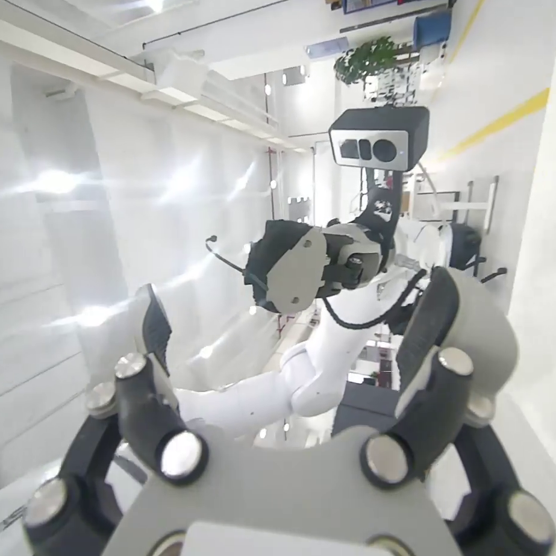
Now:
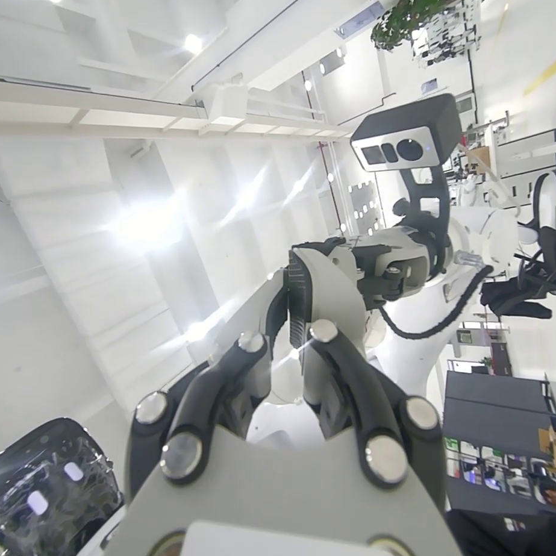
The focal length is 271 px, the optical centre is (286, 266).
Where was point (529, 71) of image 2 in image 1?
[446, 141]
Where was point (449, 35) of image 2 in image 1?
[394, 90]
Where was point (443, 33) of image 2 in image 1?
[390, 87]
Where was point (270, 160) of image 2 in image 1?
[216, 150]
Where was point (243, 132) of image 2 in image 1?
[192, 112]
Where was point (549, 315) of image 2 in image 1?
hidden
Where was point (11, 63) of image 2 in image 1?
out of view
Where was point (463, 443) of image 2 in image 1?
hidden
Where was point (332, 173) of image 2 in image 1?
[275, 181]
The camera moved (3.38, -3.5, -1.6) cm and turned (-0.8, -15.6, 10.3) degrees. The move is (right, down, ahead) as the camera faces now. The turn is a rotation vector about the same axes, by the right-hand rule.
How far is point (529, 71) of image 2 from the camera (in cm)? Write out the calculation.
In image 1: (446, 141)
Lens distortion: small
Corrected for the turn = (446, 141) rotated by (0.8, 15.6, -10.3) degrees = (535, 67)
Shift in x = 535 - 529 = 6 px, too small to triangulate
Estimated depth ~ 304.7 cm
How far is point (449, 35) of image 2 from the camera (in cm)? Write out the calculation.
In image 1: (394, 90)
Lens distortion: small
Corrected for the turn = (394, 90) rotated by (0.8, 15.6, -10.3) degrees = (452, 32)
Shift in x = 452 - 449 = 3 px, too small to triangulate
Estimated depth ~ 477.7 cm
